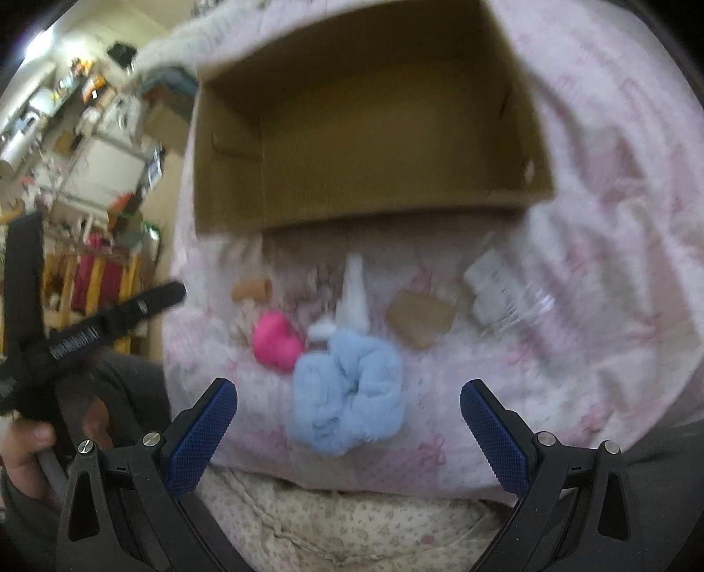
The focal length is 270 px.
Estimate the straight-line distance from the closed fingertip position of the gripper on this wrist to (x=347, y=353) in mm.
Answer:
50

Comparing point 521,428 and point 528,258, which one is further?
point 528,258

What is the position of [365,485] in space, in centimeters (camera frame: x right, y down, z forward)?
(1.2, 14.1, 17.8)

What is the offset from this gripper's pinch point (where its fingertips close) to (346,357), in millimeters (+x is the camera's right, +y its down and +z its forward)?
(-3, -1, 49)

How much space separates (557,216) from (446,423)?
174 millimetres

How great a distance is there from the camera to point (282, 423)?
0.673ft

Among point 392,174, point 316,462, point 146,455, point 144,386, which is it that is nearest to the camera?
point 146,455

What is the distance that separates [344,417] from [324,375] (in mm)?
31

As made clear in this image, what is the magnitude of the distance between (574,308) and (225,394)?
21.4 cm

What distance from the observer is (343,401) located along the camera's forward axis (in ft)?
0.552

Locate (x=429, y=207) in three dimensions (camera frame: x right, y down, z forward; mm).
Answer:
(49, -60, 155)

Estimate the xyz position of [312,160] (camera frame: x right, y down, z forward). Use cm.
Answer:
(-3.9, -14.9, 25.0)

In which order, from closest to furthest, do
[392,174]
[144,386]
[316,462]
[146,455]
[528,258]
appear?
1. [146,455]
2. [528,258]
3. [316,462]
4. [392,174]
5. [144,386]

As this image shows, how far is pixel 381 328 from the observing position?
20.4 cm

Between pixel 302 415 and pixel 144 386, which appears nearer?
pixel 302 415

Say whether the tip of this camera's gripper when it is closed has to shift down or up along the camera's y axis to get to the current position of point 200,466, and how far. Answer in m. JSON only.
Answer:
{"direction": "down", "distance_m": 0.018}

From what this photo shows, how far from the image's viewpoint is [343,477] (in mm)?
184

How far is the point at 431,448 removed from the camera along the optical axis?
0.165m

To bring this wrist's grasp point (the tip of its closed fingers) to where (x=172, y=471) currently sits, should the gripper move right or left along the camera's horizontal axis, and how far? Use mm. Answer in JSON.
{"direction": "left", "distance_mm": 52}

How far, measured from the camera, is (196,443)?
0.230ft

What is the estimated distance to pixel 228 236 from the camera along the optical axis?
0.954ft

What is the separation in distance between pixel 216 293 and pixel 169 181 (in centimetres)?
188.3

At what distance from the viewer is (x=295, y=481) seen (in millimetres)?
208

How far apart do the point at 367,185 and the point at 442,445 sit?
22.3cm

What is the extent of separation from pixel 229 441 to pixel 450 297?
0.249 meters

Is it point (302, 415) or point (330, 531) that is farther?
point (330, 531)

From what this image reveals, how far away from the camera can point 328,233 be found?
234 millimetres
